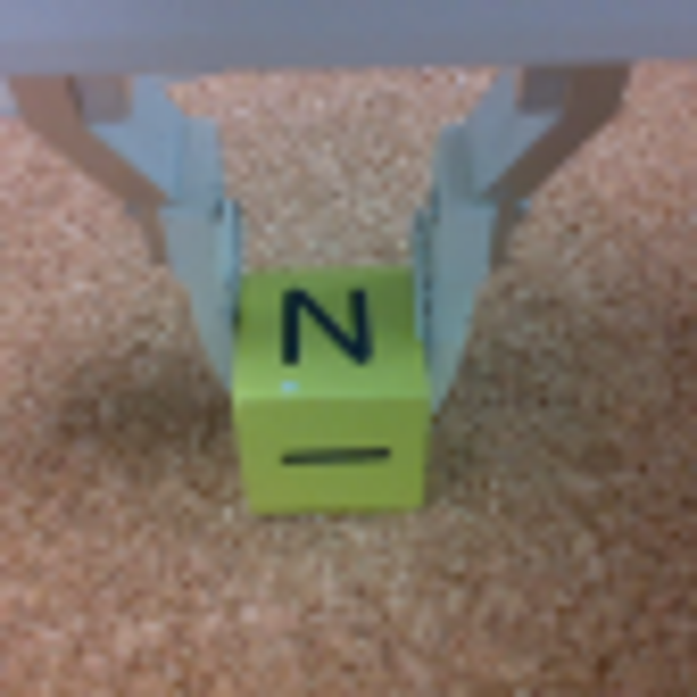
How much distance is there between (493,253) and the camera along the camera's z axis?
15.5 centimetres

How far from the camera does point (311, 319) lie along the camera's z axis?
17.2 centimetres

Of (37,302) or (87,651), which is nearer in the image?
(87,651)

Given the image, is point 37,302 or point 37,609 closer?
point 37,609

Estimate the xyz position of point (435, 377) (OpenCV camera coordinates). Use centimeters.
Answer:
(1.6, 0.6, 17.5)

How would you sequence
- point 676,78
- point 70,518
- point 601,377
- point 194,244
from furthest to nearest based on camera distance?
point 676,78 > point 601,377 > point 70,518 > point 194,244

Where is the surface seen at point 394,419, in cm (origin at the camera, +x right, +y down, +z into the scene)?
(0.7, 1.3, 16.6)

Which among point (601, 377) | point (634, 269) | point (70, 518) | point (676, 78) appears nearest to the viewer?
point (70, 518)

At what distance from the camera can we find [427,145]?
266mm

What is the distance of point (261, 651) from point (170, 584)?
23 mm

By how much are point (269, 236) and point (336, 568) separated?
0.340ft

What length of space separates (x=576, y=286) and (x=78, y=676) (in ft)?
0.469

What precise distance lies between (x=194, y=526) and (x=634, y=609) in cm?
8.5

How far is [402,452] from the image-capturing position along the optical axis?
17.4 centimetres

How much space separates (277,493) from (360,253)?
7.9 cm

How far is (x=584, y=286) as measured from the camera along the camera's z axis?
220 millimetres

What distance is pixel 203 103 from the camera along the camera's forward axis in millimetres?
287

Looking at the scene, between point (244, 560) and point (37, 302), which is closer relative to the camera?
point (244, 560)

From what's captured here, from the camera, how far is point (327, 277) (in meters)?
0.178

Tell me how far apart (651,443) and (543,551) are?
3.6 cm

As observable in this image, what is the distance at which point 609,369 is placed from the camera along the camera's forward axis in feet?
0.658

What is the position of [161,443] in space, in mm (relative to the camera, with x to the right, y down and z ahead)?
(-43, 21, 191)

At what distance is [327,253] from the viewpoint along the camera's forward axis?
233 millimetres
